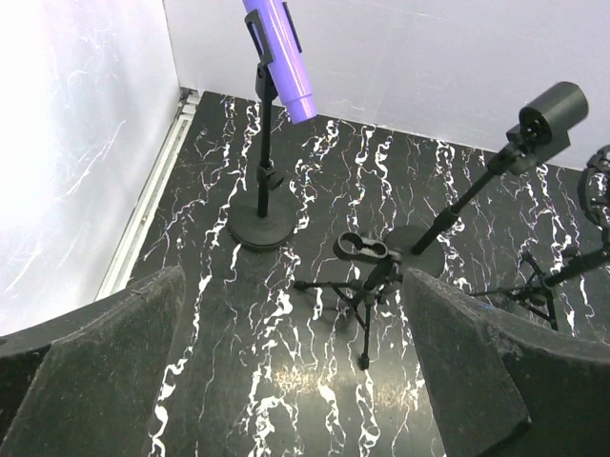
Could you tell me how far to the left or right the purple mic at (270, 23) is from the fingers, in m? Reply in plain English. -> My estimate is 0.023 meters left.
The small tripod at (372, 251) on the left side of the tool? -> no
Moving forward 0.2 meters along where it's aimed, does the hand stay short of the purple mic at (270, 23)? -> yes
i need the depth for the small tripod at (372, 251)
(in m) Reply in plain English. -> Estimated at 0.400 meters.
